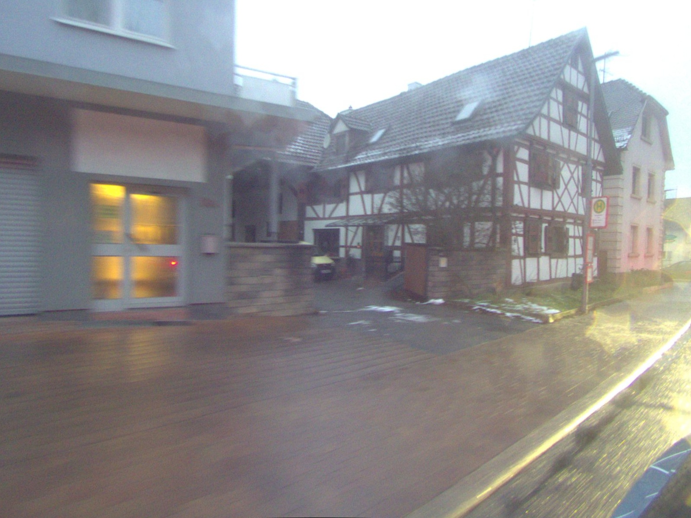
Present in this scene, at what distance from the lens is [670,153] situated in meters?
23.9

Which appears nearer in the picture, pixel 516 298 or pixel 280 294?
pixel 280 294

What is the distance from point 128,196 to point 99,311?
5.95ft

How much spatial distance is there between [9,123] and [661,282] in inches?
1003

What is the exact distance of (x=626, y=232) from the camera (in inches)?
778

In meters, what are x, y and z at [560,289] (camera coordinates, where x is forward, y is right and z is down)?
(14.24, 6.88, 0.96)

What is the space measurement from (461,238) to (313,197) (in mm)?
8694

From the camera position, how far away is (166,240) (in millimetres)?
7037

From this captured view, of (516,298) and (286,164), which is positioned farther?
(286,164)

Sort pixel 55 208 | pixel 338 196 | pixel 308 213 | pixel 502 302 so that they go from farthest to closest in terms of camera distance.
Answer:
1. pixel 308 213
2. pixel 338 196
3. pixel 502 302
4. pixel 55 208

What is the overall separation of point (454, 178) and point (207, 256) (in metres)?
8.02

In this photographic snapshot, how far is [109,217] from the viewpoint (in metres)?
6.57

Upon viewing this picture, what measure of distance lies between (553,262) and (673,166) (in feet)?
47.5

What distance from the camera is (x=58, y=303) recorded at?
19.9 ft

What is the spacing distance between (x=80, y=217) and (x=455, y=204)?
354 inches

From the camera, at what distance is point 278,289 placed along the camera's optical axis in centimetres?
819

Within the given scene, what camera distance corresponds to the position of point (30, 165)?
20.0 ft

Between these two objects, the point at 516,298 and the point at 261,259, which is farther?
the point at 516,298

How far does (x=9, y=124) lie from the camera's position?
569 centimetres

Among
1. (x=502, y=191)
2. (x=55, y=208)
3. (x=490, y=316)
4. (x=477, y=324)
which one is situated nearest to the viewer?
(x=55, y=208)

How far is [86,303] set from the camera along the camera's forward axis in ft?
20.6

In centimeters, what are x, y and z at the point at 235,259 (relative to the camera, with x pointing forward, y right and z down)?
(759, -199, 1)

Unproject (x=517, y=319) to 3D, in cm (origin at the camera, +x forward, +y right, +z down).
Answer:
(941, 365, 125)
